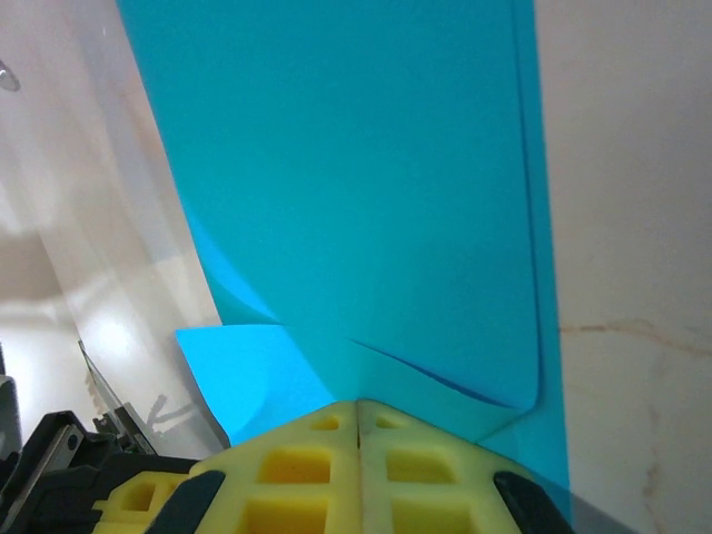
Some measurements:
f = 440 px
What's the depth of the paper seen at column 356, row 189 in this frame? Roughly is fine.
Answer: ~7 cm
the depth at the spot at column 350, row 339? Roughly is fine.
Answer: ~9 cm
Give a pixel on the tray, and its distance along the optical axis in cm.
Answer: no tray in this image
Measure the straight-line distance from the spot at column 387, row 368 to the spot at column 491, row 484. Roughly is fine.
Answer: ~3 cm
